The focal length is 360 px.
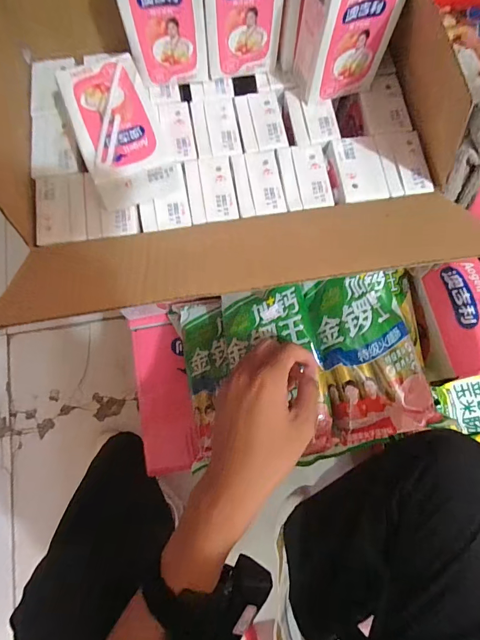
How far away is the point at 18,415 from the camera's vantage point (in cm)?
82.0

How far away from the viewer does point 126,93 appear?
284 mm

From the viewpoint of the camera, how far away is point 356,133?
13.95 inches

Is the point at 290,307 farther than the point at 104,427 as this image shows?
No

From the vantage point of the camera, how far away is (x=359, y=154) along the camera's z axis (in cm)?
31.6

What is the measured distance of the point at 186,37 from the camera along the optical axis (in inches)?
11.73

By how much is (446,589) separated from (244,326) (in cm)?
39.4

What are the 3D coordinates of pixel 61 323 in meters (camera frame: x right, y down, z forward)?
(-0.440, 0.010, 0.879)

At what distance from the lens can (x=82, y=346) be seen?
34.06 inches

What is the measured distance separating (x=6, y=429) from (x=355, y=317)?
0.833 m

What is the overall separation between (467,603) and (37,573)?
0.467m

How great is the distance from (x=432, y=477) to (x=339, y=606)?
26.9 cm

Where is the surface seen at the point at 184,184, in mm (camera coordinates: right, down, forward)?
(-49, -120, 315)

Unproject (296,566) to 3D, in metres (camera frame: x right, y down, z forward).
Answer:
(0.102, 0.444, 0.642)

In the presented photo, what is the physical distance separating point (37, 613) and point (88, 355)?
1.918ft

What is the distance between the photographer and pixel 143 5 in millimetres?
272

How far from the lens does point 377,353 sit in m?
0.342

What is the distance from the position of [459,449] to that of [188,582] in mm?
369

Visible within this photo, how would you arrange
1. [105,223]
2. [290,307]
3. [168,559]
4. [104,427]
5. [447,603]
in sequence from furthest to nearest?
[104,427] → [447,603] → [290,307] → [105,223] → [168,559]

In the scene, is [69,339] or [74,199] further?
[69,339]

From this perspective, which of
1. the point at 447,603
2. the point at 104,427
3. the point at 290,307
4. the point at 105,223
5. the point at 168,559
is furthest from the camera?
the point at 104,427

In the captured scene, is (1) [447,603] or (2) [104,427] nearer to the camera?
(1) [447,603]

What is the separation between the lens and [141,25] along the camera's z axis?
284 mm
